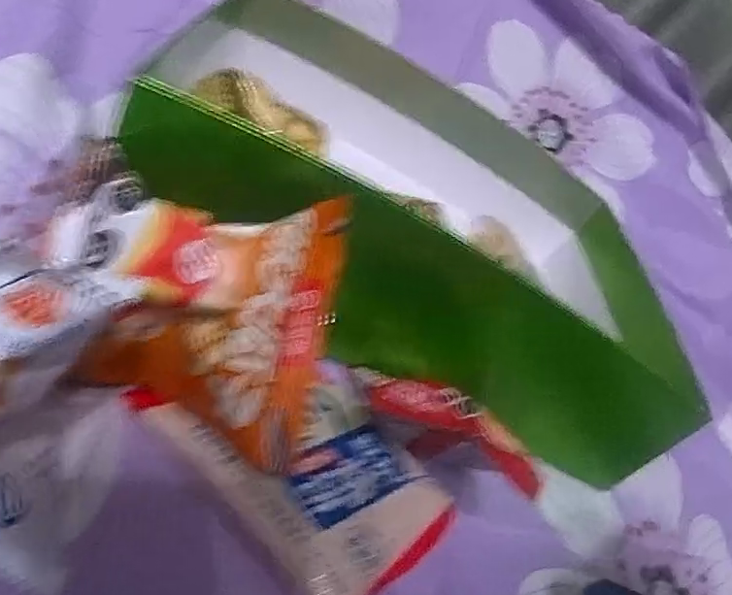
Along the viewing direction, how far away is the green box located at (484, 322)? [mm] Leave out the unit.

214

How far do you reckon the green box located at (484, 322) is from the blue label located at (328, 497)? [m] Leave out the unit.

0.087

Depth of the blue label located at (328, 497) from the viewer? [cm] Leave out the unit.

16.6

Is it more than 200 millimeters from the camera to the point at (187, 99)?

No

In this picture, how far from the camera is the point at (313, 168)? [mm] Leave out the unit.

178

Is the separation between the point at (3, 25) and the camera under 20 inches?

Yes

